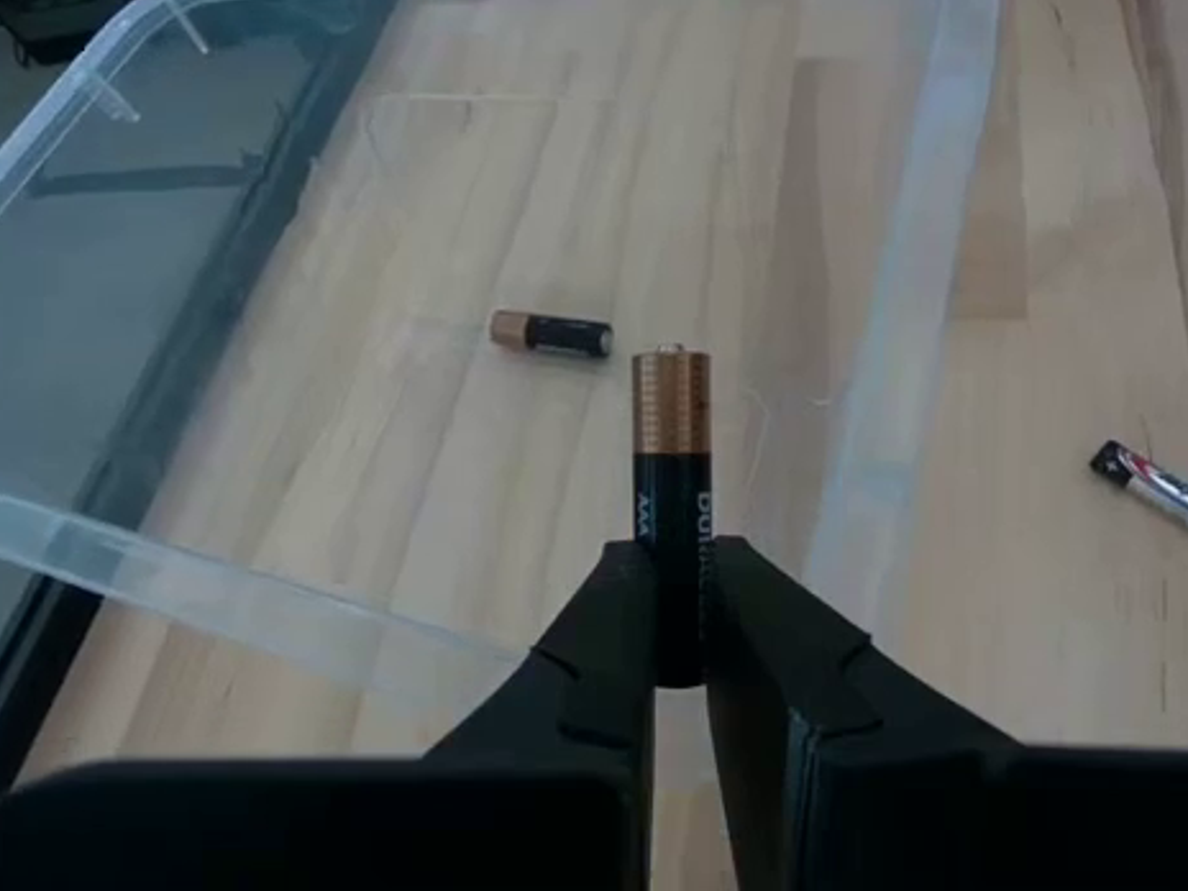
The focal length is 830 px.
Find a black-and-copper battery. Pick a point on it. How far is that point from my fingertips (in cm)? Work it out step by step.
Where the fingertips would meet: pixel (658, 582), depth: about 11.0 cm
Black-and-copper battery: pixel (669, 369), depth: about 11.1 cm
Ahead = object depth - fingertip depth = 11.1 - 11.0 = 0.1 cm
Right of the fingertips: about 0.2 cm
Down from the fingertips: about -2.8 cm
Straight-line distance = sqrt(ahead^2 + right^2 + down^2) = sqrt(0.1^2 + 0.2^2 + (-2.8)^2) = 2.8 cm
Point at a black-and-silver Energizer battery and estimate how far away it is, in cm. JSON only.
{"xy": [1120, 464], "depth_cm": 25.1}
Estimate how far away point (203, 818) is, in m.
0.035
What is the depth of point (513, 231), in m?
0.378
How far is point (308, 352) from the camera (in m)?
0.374
